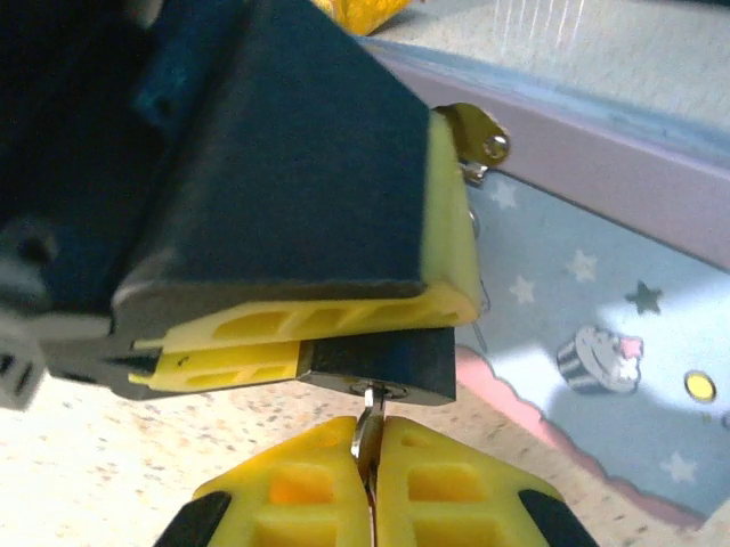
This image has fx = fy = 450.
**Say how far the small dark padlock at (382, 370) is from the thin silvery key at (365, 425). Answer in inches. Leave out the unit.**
0.5

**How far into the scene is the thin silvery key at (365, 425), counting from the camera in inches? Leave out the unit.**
3.3

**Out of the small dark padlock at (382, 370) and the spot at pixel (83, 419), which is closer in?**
small dark padlock at (382, 370)

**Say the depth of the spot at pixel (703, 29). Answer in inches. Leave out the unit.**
15.4

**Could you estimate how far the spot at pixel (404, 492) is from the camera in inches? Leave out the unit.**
2.5

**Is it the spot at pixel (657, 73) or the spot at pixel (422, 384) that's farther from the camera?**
spot at pixel (657, 73)

